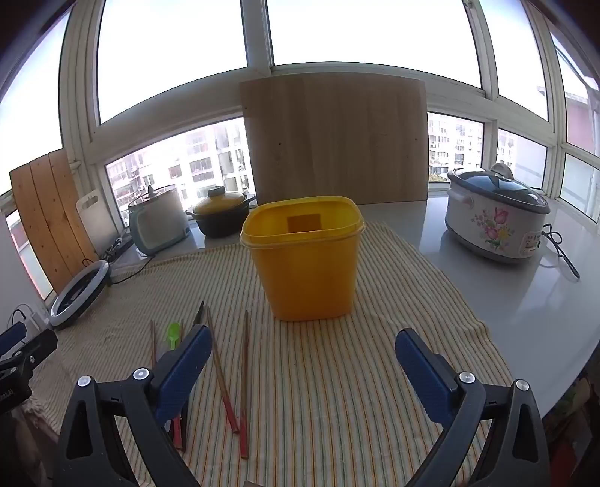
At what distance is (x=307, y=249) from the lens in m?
0.24

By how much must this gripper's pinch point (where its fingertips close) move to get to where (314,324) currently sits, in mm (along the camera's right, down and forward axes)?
(17, 54, 184)

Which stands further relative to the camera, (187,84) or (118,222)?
(118,222)

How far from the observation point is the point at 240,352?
0.929 feet

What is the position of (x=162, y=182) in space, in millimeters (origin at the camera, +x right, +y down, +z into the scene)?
(-501, -281, 689)

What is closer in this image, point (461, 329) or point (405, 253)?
point (461, 329)

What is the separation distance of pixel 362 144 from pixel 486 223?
16.00 inches

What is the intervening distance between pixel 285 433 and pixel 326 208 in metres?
0.29

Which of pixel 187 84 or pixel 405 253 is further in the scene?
pixel 187 84

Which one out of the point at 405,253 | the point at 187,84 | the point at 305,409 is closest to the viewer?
the point at 305,409

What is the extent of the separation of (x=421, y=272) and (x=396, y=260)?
0.180 ft

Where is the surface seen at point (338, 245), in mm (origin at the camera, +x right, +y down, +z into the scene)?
(39, -15, 241)

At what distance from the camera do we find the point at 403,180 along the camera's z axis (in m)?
0.65

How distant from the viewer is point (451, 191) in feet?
1.28

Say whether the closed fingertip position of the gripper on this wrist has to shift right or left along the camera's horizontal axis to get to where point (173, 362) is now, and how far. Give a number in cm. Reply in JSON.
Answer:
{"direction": "left", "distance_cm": 4.9}

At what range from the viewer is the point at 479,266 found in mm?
369

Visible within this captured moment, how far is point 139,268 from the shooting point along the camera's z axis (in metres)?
0.49

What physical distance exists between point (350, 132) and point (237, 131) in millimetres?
355

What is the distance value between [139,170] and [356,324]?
86.2 centimetres

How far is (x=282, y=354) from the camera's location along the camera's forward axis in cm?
27.7

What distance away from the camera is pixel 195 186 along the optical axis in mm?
717

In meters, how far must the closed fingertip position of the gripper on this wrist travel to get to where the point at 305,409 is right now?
0.15

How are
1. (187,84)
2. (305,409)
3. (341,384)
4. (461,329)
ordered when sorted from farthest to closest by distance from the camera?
1. (187,84)
2. (461,329)
3. (341,384)
4. (305,409)

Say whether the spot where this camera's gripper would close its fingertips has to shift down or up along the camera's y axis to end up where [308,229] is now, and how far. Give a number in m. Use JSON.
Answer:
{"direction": "up", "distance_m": 0.083}

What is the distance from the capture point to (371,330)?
0.953ft

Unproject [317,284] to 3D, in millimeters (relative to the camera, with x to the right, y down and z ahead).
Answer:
(19, 28, 273)

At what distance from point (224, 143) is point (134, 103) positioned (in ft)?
1.25
